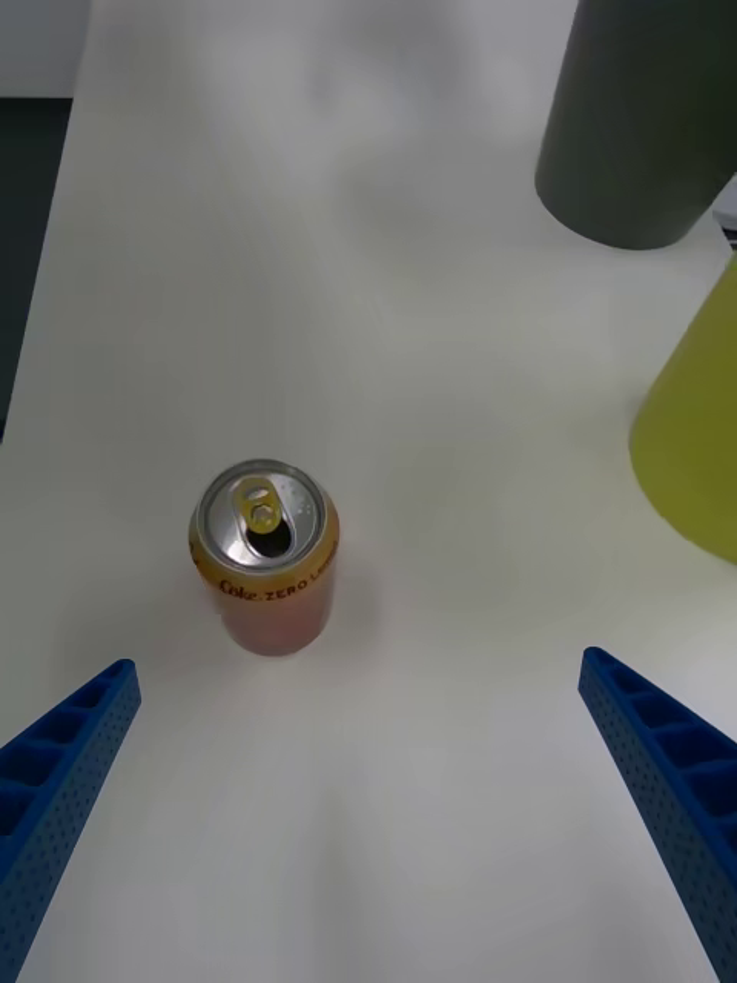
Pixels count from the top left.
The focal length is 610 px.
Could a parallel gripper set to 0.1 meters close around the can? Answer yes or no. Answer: yes
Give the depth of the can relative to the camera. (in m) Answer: Approximately 0.253 meters.
